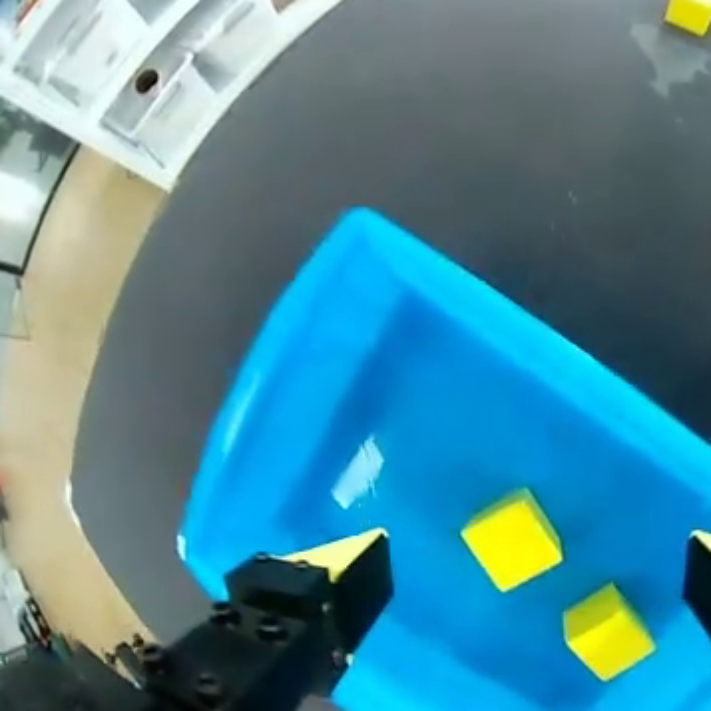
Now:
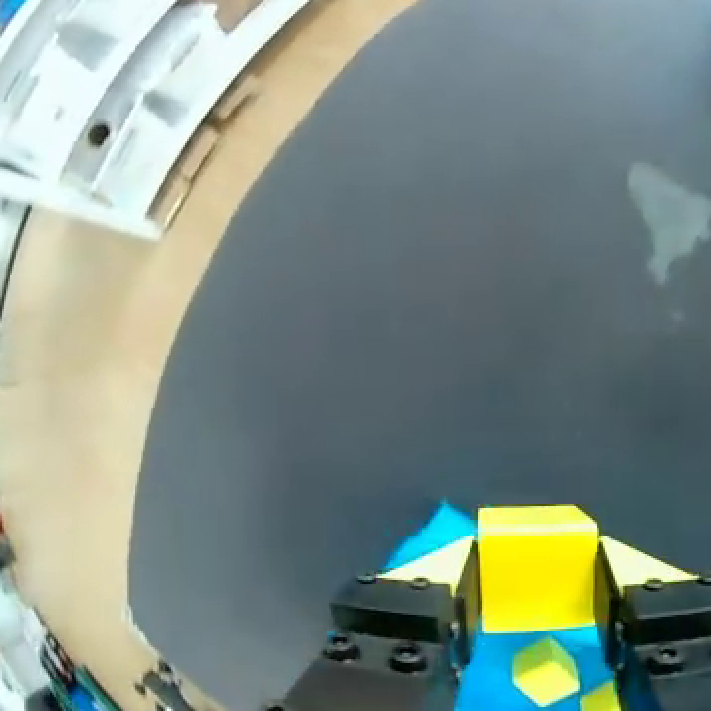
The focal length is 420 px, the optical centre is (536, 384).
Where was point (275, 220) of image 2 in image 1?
[311, 56]
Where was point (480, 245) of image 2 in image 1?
[491, 60]
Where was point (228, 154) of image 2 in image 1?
hidden
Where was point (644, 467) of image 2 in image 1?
[650, 253]
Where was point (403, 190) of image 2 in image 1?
[428, 29]
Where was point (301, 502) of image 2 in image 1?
[258, 285]
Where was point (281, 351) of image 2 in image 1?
[286, 145]
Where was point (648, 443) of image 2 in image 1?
[653, 228]
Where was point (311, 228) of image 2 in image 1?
[341, 57]
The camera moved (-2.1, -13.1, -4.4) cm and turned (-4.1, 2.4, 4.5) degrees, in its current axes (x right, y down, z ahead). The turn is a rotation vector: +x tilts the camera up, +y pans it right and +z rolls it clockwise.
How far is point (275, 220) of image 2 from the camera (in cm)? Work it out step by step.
Same point in image 1: (311, 56)
Lens distortion: too large to triangulate
Estimated depth: about 22.1 cm
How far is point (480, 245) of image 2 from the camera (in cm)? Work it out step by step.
Same point in image 1: (491, 60)
Lens distortion: too large to triangulate
Estimated depth: about 22.8 cm
